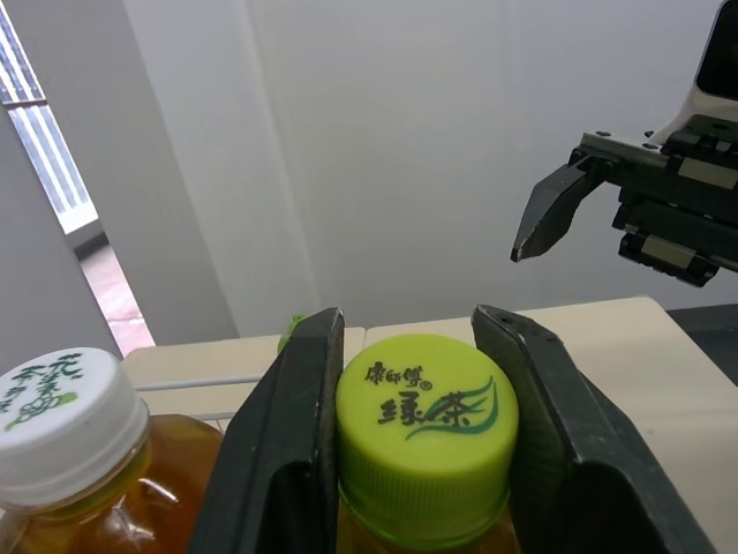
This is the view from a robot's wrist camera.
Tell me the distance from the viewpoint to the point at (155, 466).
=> About 4.0 in from the camera.
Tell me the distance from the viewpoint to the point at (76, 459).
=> About 3.4 in from the camera.
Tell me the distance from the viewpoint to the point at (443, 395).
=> About 2.9 in from the camera.
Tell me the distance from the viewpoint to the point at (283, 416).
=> About 2.4 in from the camera.
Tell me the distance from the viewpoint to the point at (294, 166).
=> About 35.8 in from the camera.
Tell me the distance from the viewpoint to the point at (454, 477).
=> About 2.5 in from the camera.
